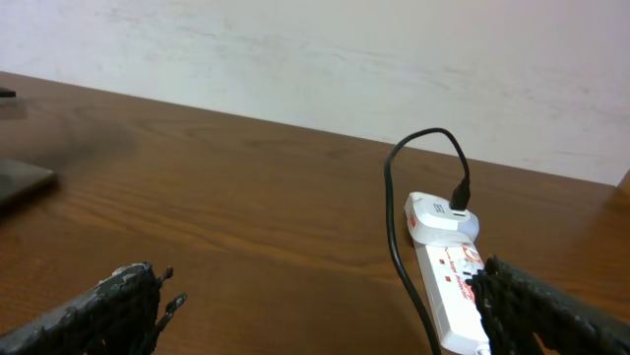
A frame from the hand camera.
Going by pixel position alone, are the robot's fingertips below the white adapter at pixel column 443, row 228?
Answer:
Yes
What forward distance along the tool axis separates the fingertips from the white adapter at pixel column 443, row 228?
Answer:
22.0 centimetres
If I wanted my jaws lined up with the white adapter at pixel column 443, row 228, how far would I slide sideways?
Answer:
Right: 14.1 centimetres
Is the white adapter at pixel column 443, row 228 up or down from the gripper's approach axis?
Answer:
Down
